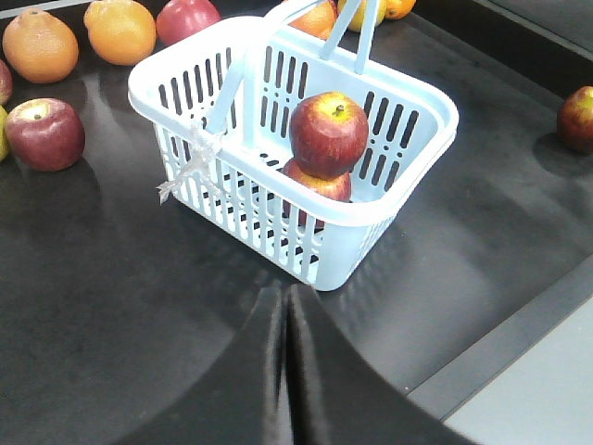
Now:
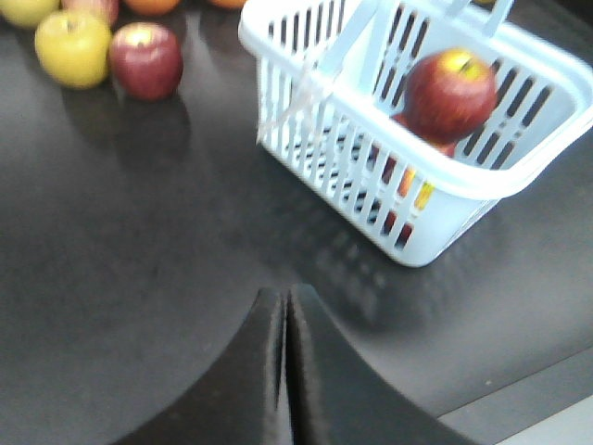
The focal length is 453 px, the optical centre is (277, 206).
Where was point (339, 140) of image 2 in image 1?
[240, 185]
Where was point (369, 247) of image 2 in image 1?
[288, 280]
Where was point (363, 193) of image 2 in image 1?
[271, 231]
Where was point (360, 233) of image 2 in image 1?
[278, 267]
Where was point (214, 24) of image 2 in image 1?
[114, 83]
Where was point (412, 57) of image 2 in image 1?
[300, 96]
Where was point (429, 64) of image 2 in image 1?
[305, 110]
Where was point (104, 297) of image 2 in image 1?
[30, 384]
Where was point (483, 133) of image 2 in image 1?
[372, 158]
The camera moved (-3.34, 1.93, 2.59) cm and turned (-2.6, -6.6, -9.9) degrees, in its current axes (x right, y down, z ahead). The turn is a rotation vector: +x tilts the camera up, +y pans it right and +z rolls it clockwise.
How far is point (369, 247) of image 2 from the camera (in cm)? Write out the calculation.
Same point in image 1: (288, 280)
Lens distortion: small
Without the rotation = (288, 280) rotated by (2.6, 6.6, 9.9) degrees = (329, 265)
Disparity in x = 329 − 369 = -40 px
Pixels from centre = 329 − 277 = 52 px
Depth = (focal length × move right − pixels from centre × move ahead) / disparity = (453 × (-3.34) − 52 × 2.59) / (-40) = (-1513.02 − 134.68) / (-40) = -1647.7 / (-40) = 41.2 cm
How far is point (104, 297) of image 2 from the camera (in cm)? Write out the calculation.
Same point in image 1: (30, 384)
Lens distortion: too large to triangulate
Depth ≈ 37.0 cm
